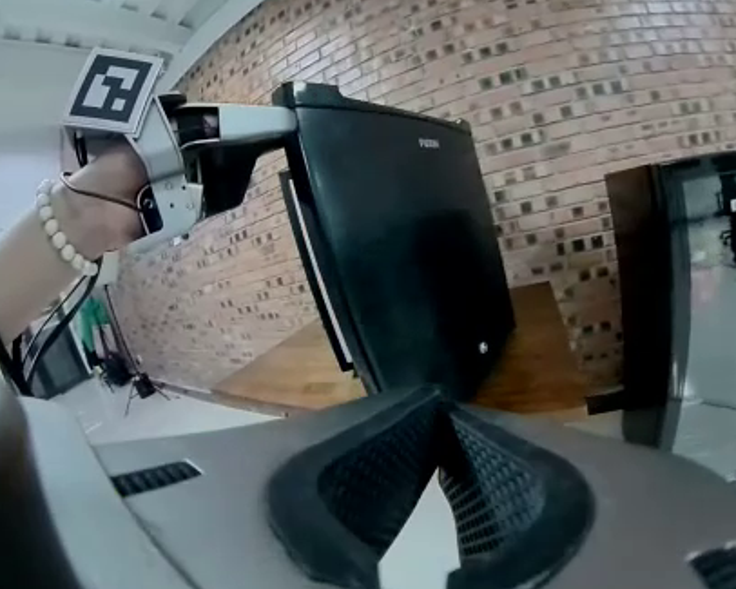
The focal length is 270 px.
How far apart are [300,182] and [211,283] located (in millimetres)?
1902

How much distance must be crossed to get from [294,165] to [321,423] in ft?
0.814

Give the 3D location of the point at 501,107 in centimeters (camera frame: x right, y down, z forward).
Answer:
(44.5, -66.5, 75.0)

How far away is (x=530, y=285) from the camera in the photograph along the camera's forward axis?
2.636ft

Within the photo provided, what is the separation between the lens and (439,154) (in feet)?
1.345

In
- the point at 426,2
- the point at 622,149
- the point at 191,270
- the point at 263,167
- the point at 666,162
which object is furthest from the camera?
the point at 191,270

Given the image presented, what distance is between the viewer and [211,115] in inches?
7.45

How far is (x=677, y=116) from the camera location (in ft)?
1.423

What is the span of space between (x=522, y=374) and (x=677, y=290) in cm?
35.1

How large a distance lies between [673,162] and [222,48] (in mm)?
2165

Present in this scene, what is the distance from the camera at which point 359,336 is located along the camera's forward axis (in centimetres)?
30.2

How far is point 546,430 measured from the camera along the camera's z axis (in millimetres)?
73

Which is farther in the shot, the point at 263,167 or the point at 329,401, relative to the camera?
the point at 263,167

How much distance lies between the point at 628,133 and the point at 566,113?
244 millimetres

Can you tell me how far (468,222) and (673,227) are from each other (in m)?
0.396

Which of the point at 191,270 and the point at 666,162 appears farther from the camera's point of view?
the point at 191,270

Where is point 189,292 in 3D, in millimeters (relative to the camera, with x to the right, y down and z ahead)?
(-1394, 19, 2074)

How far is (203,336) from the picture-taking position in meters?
2.174

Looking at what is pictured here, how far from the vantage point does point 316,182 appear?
262mm

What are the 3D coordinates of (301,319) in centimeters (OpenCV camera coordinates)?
(-36.3, 14.0, 154.7)

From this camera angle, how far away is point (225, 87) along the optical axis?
1.307 metres

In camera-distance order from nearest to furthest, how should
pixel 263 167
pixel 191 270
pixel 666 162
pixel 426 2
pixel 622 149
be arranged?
pixel 666 162 < pixel 622 149 < pixel 426 2 < pixel 263 167 < pixel 191 270

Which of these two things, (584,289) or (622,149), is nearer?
(622,149)
